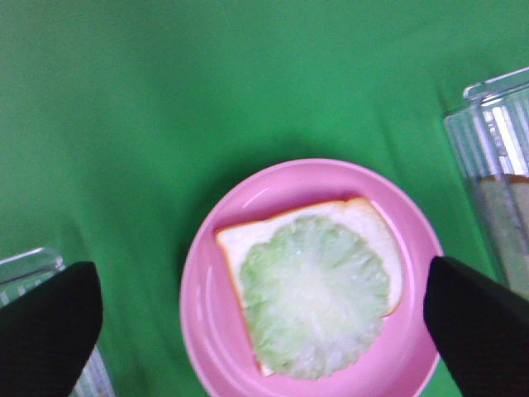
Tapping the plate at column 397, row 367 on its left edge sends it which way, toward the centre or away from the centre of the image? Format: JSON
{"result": "away from the centre"}
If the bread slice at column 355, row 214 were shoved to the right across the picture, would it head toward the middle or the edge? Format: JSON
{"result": "the edge"}
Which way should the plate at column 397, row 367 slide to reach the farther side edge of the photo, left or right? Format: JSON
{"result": "left"}
